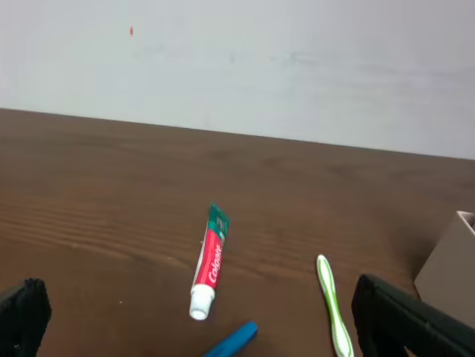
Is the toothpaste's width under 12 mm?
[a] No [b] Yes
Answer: a
